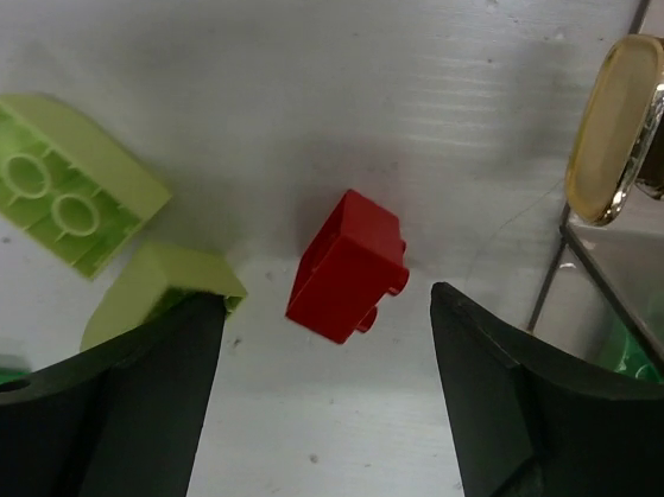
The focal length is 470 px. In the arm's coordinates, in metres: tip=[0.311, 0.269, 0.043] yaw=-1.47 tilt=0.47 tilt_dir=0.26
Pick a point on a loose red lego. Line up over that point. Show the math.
Loose red lego: pixel (347, 266)
Going straight down, the gripper lands at: (326, 293)
Error right in the image ≈ 0.008 m
Error up in the image ≈ 0.019 m
Image right, in the arm's axes = (cos(yaw), sin(yaw)) = (cos(-1.47), sin(-1.47)) = (0.101, -0.995)
Image up, in the arm's axes = (-sin(yaw), cos(yaw)) = (0.995, 0.101)
Move = error right × image right + error up × image up = 0.008 × (0.101, -0.995) + 0.019 × (0.995, 0.101) = (0.020, -0.006) m
New position = tip + move = (0.311, 0.269) + (0.020, -0.006) = (0.331, 0.263) m
Distance to move = √(0.020² + (-0.006)²) = 0.021 m
Already lined up (within 0.02 m)? 0.021 ≥ 0.02, so no
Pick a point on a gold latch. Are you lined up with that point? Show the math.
Gold latch: pixel (620, 129)
Going straight down, the gripper lands at: (326, 293)
Error right in the image ≈ 0.065 m
Error up in the image ≈ 0.058 m
Image right, in the arm's axes = (cos(yaw), sin(yaw)) = (cos(-1.47), sin(-1.47)) = (0.101, -0.995)
Image up, in the arm's axes = (-sin(yaw), cos(yaw)) = (0.995, 0.101)
Move = error right × image right + error up × image up = 0.065 × (0.101, -0.995) + 0.058 × (0.995, 0.101) = (0.064, -0.059) m
New position = tip + move = (0.311, 0.269) + (0.064, -0.059) = (0.375, 0.210) m
Distance to move = √(0.064² + (-0.059)²) = 0.087 m
Lined up (within 0.02 m)? 0.087 ≥ 0.02, so no
